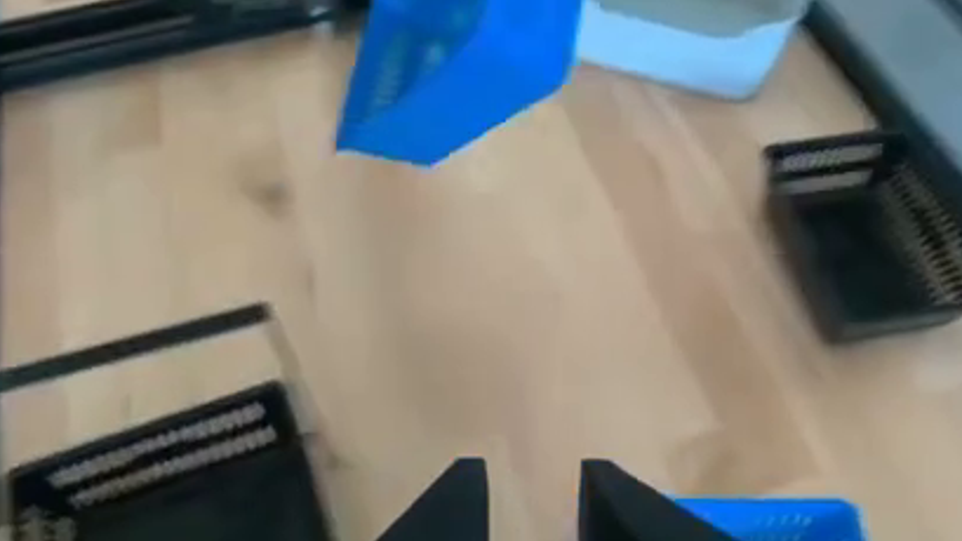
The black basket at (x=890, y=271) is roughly 120 mm across.
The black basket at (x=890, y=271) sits 558 mm from the camera.
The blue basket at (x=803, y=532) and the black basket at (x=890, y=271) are 247 mm apart.
